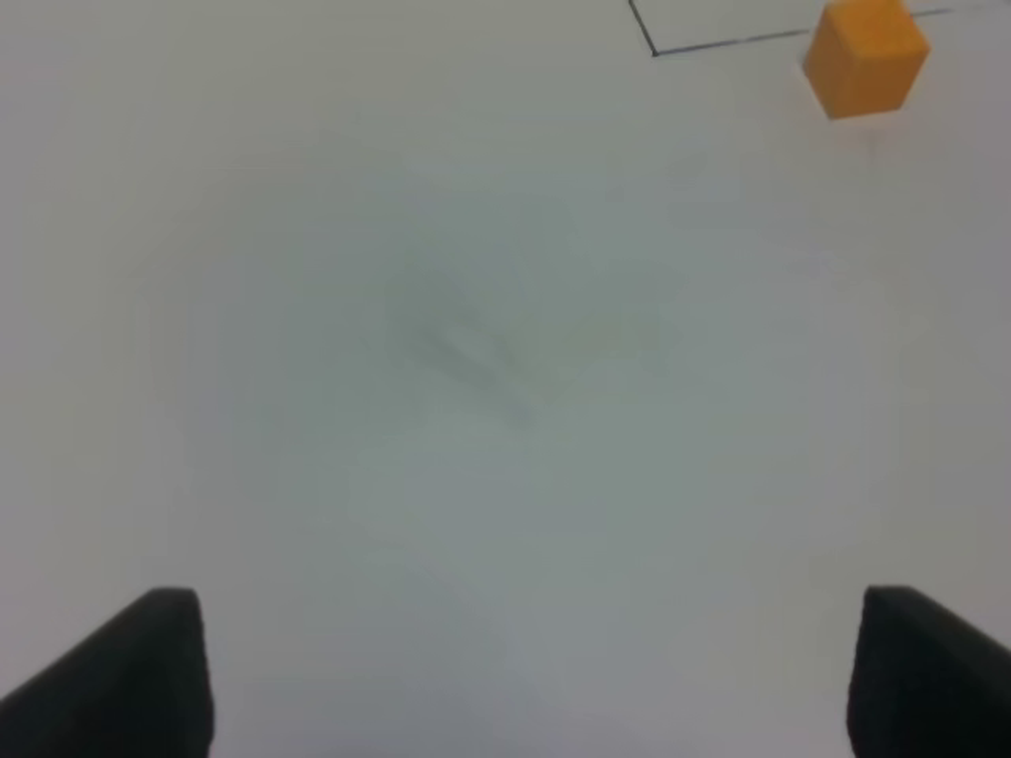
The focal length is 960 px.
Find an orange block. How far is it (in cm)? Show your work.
Location: (869, 51)
Opposite edges: (806, 59), (924, 59)
Apparent size = 924 - 806 = 118 px
True size ≈ 5.9 cm
Depth = focal length × true size / apparent size = 960 × 5.9 / 118 = 48.0 cm
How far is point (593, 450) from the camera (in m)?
0.40
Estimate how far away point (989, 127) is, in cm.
49.5
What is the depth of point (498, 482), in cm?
38.8
